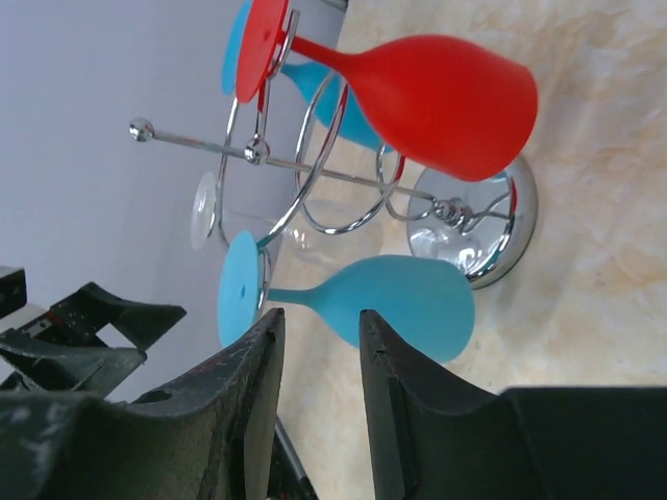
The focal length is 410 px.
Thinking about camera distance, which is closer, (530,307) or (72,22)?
(530,307)

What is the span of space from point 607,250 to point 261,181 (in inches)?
24.10

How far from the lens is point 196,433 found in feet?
0.16

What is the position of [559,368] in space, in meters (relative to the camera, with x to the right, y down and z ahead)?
(0.176, 0.090, 0.316)

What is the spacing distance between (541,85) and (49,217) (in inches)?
27.90

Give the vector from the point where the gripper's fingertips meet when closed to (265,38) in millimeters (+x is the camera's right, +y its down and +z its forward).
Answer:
(-30, -127, 52)

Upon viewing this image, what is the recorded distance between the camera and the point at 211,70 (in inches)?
26.62

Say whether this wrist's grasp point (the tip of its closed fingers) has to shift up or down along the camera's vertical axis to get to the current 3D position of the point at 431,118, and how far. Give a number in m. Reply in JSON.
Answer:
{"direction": "up", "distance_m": 0.097}

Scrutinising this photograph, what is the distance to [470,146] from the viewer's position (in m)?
0.25

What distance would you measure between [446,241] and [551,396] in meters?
0.39

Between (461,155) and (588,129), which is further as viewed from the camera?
(588,129)

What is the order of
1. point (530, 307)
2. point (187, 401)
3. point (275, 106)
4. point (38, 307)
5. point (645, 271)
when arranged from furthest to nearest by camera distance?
point (275, 106) → point (38, 307) → point (530, 307) → point (645, 271) → point (187, 401)

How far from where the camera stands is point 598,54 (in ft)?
1.04

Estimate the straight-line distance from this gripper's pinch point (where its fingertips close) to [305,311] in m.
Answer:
0.53

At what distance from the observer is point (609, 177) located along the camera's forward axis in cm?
30.1

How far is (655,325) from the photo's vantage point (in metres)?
0.27

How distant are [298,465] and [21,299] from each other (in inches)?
17.54

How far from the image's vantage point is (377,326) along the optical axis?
11.7cm

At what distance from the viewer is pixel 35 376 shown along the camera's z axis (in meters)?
0.35

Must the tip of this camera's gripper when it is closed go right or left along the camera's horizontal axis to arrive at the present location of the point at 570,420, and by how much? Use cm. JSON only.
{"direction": "right", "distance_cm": 2.3}

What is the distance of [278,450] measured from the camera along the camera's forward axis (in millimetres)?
667

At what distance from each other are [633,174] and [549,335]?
0.14 metres

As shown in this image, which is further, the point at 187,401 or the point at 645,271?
the point at 645,271

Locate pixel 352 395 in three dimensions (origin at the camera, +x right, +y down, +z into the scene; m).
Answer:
(0.026, 0.187, 0.538)

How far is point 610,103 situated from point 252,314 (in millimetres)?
305

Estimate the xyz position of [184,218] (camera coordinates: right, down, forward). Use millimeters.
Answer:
(-273, -65, 749)

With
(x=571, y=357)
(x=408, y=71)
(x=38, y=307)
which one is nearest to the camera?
(x=408, y=71)
